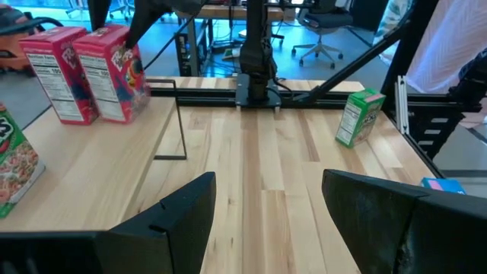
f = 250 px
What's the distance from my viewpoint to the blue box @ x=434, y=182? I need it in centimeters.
approx. 33 cm
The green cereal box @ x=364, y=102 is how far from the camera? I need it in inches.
approx. 20 in
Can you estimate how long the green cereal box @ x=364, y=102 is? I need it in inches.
approx. 5 in
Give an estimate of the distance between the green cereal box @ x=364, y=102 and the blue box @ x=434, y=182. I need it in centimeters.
approx. 22 cm
